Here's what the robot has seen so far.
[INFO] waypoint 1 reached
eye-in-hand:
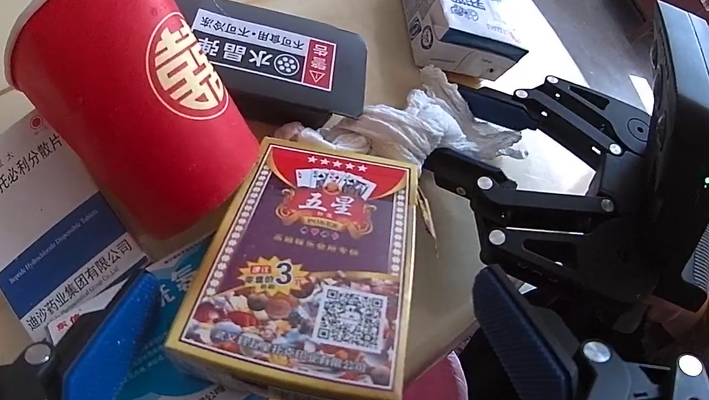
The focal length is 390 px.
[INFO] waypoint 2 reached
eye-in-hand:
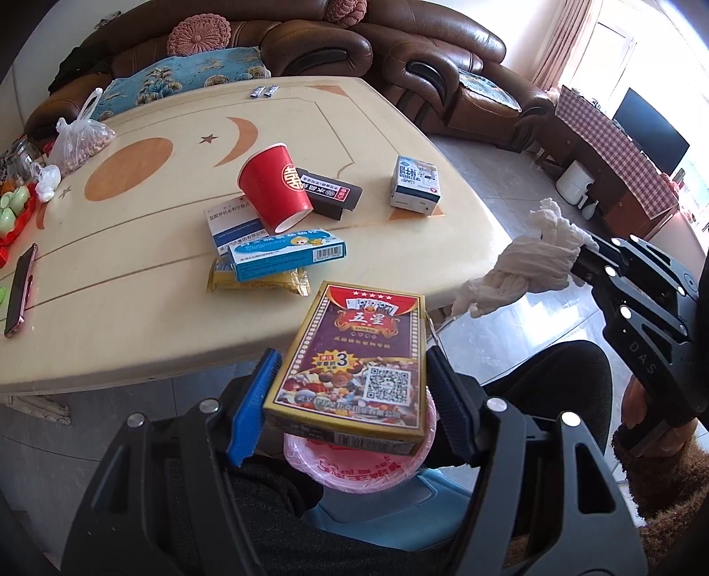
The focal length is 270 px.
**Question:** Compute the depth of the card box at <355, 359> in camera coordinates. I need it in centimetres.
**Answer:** 11.0

